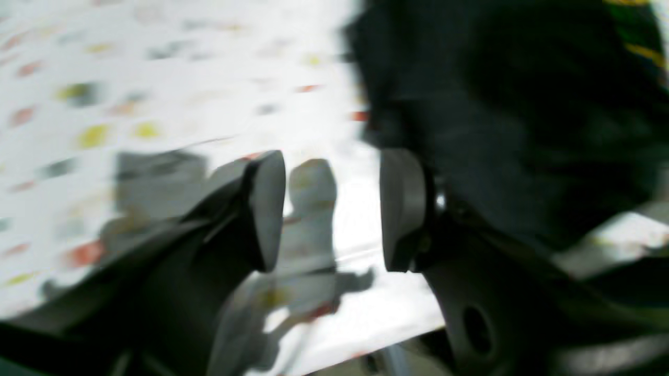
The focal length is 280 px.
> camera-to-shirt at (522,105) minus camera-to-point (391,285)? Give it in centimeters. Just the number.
3.7
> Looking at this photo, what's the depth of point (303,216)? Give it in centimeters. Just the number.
16.3
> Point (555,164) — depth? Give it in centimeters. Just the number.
20.0
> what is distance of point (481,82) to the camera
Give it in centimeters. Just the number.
19.8
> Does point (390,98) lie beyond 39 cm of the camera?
Nope
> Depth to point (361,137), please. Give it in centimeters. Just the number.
17.5
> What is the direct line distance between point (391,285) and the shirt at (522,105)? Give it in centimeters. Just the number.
16.4
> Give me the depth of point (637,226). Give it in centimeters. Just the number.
20.2
